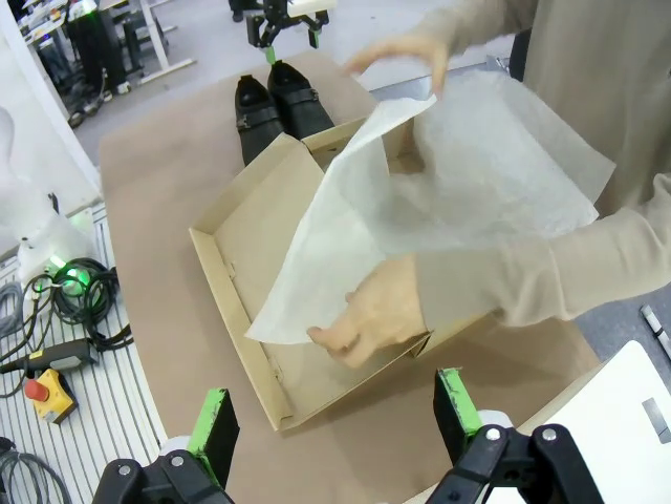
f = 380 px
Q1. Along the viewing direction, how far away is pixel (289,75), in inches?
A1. 28 inches

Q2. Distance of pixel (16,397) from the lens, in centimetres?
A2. 57 centimetres

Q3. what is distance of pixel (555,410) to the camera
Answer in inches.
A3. 13 inches

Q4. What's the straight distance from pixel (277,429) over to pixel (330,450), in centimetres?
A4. 7 centimetres

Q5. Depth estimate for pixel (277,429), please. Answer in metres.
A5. 0.43 metres

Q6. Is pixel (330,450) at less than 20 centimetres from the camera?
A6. nope

